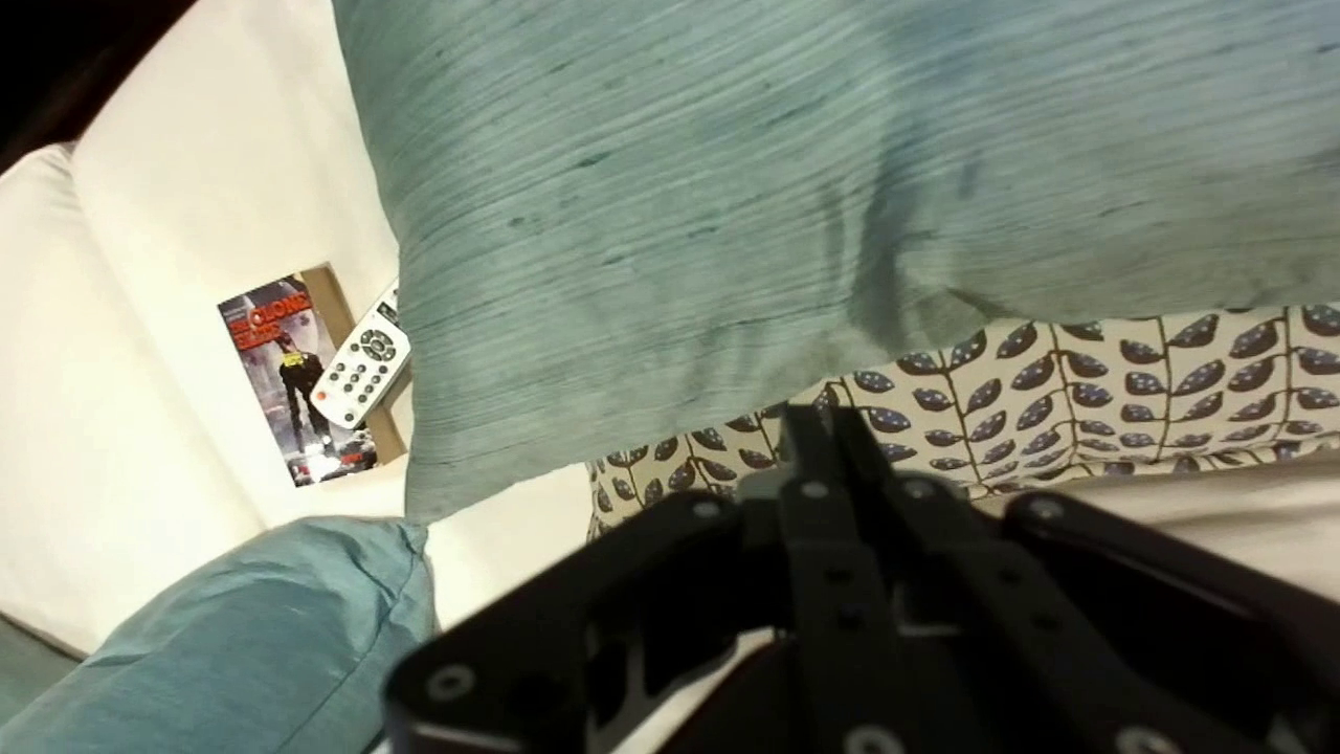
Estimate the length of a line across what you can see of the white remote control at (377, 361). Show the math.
Actual size: about 4.9 cm
Edge pixels: (346, 340), (397, 375)
Apparent size = sqrt((397 - 346)^2 + (375 - 340)^2) = 62 px
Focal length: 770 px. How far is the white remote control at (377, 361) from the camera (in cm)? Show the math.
Depth = focal length * actual size / apparent size = 770 * 4.9 / 62 = 60.9 cm
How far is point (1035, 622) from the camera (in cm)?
8.9
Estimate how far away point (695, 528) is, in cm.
11.5
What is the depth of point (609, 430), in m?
0.256
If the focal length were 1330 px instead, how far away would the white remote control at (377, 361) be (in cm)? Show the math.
Depth = focal length * actual size / apparent size = 1330 * 4.9 / 62 = 105.1 cm
